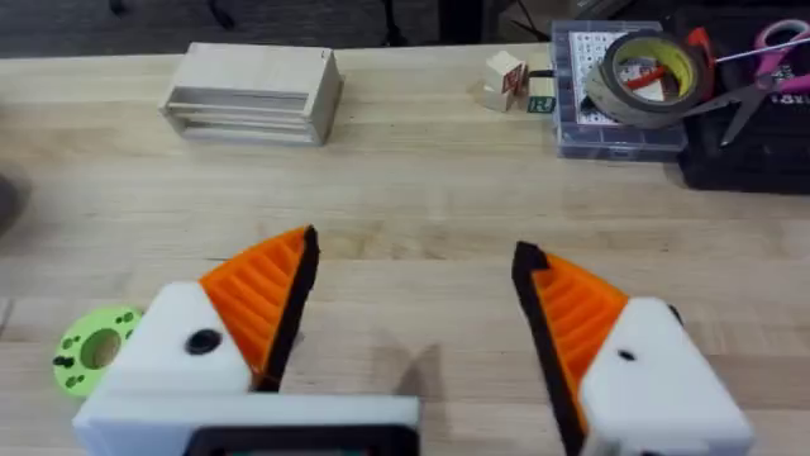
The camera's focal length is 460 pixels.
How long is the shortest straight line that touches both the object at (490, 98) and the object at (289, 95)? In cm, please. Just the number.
16.4

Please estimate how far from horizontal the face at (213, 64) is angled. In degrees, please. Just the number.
1

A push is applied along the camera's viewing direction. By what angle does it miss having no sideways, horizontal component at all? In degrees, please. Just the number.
28

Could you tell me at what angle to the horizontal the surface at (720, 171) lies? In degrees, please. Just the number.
87

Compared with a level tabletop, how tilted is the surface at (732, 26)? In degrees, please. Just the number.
1

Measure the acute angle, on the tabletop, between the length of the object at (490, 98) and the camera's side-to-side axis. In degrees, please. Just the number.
55

